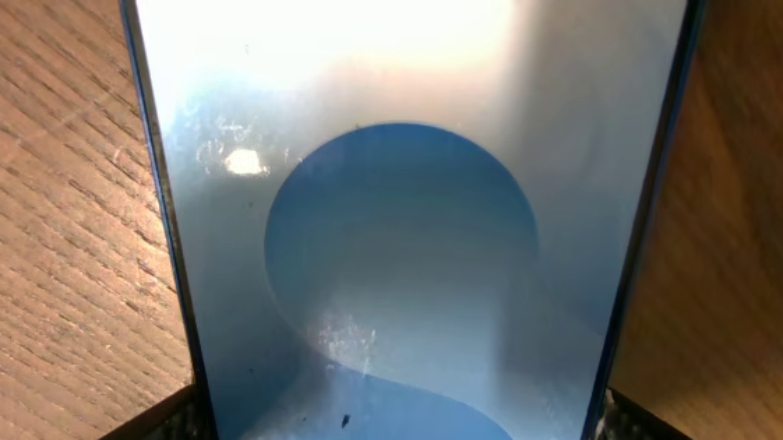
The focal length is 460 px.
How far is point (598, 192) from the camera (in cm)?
7.2
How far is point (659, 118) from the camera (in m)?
0.07
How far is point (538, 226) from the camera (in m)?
0.07
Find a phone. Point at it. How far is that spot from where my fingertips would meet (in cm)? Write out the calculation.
Where the fingertips would meet: at (395, 412), depth ~ 9.5 cm
Phone: at (406, 145), depth ~ 6.9 cm
Forward = object depth - fingertip depth = 6.9 - 9.5 = -2.6 cm
Right of the fingertips ~ 0.2 cm
Down from the fingertips ~ -5.0 cm
Straight-line distance = sqrt(forward**2 + right**2 + down**2) = sqrt((-2.6)**2 + 0.2**2 + (-5.0)**2) = 5.6 cm
